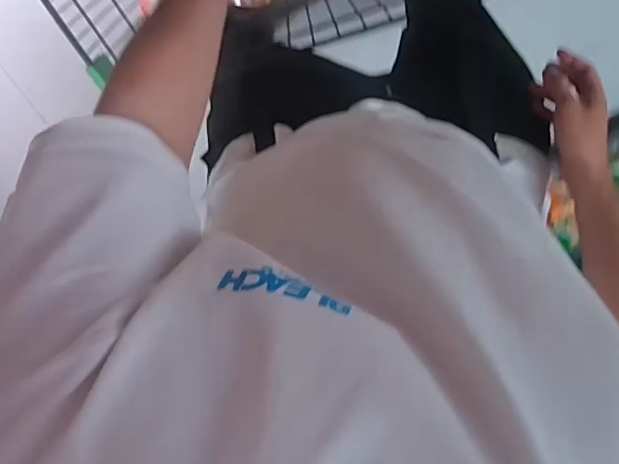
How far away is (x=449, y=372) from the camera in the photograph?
0.882 feet

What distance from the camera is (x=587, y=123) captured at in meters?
0.53

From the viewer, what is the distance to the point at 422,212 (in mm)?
372

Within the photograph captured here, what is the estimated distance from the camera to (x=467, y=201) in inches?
15.44

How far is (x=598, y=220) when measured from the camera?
1.694 feet

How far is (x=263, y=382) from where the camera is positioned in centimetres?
23.9

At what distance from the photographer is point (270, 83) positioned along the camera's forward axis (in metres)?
1.17

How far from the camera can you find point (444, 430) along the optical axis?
23.1 centimetres
